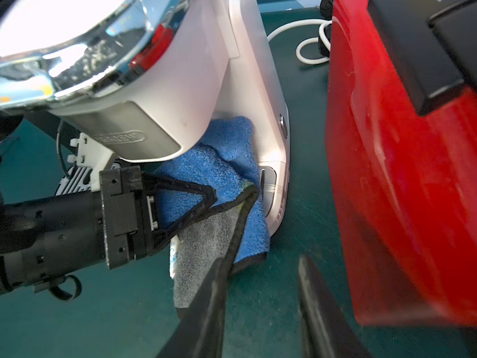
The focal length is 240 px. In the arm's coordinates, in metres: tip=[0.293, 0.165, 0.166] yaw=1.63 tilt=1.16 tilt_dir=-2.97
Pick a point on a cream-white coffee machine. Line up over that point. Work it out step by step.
Cream-white coffee machine: pixel (182, 62)
Where the gripper would land: (299, 322)
Error right in the image ≈ -0.035 m
Error up in the image ≈ 0.100 m
Image right, in the arm's axes = (cos(yaw), sin(yaw)) = (cos(1.63), sin(1.63)) = (-0.059, 0.998)
Image up, in the arm's axes = (-sin(yaw), cos(yaw)) = (-0.998, -0.059)
Move = error right × image right + error up × image up = -0.035 × (-0.059, 0.998) + 0.100 × (-0.998, -0.059) = (-0.098, -0.041) m
Goal = tip + move = (0.293, 0.165) + (-0.098, -0.041) = (0.195, 0.124) m
Distance to move = √((-0.098)² + (-0.041)²) = 0.106 m
Lined up to begin with (within 0.02 m)? 0.106 ≥ 0.02, so no
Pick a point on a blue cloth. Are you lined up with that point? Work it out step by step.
Blue cloth: pixel (226, 160)
Where the gripper would land: (299, 322)
Error right in the image ≈ -0.057 m
Error up in the image ≈ 0.129 m
Image right, in the arm's axes = (cos(yaw), sin(yaw)) = (cos(1.63), sin(1.63)) = (-0.059, 0.998)
Image up, in the arm's axes = (-sin(yaw), cos(yaw)) = (-0.998, -0.059)
Move = error right × image right + error up × image up = -0.057 × (-0.059, 0.998) + 0.129 × (-0.998, -0.059) = (-0.125, -0.064) m
Goal = tip + move = (0.293, 0.165) + (-0.125, -0.064) = (0.168, 0.101) m
Distance to move = √((-0.125)² + (-0.064)²) = 0.140 m
Lined up (within 0.02 m)? 0.140 ≥ 0.02, so no
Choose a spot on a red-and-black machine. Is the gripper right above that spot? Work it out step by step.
Red-and-black machine: pixel (448, 125)
Where the gripper would land: (299, 322)
Error right in the image ≈ 0.073 m
Error up in the image ≈ 0.035 m
Image right, in the arm's axes = (cos(yaw), sin(yaw)) = (cos(1.63), sin(1.63)) = (-0.059, 0.998)
Image up, in the arm's axes = (-sin(yaw), cos(yaw)) = (-0.998, -0.059)
Move = error right × image right + error up × image up = 0.073 × (-0.059, 0.998) + 0.035 × (-0.998, -0.059) = (-0.039, 0.071) m
Goal = tip + move = (0.293, 0.165) + (-0.039, 0.071) = (0.254, 0.236) m
Distance to move = √((-0.039)² + 0.071²) = 0.081 m
Lined up (within 0.02 m)? 0.081 ≥ 0.02, so no
